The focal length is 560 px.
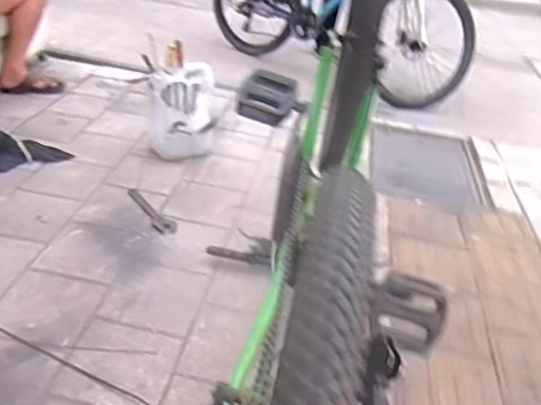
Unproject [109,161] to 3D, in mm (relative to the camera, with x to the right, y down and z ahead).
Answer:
(-576, -148, 1974)

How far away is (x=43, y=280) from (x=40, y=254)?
12.0 centimetres

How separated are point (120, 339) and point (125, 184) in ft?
2.266

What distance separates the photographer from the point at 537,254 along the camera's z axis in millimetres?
1814

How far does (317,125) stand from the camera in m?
1.386

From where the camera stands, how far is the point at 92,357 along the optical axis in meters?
1.259

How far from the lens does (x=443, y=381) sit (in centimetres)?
133.0

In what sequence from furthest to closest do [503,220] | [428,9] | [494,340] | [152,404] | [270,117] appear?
[428,9], [503,220], [494,340], [152,404], [270,117]

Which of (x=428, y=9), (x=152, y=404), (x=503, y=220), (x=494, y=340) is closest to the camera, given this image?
(x=152, y=404)

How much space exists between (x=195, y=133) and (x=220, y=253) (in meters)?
0.666

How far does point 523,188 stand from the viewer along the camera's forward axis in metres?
2.224

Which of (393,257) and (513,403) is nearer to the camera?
(513,403)

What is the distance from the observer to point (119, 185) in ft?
6.142

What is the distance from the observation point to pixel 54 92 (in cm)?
260.5

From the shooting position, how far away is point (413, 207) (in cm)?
203.5

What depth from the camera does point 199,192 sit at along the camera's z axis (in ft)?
6.197

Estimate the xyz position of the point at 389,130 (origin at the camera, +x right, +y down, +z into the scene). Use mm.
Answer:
(529, -320, 2527)

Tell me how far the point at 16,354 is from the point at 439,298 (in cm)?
95.8

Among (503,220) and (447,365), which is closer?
(447,365)

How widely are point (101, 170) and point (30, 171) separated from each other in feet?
0.783

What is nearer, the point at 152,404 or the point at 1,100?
the point at 152,404

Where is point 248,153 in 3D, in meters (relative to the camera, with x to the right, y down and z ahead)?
(-0.092, -0.201, 2.277)

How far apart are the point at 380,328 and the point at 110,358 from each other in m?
0.747
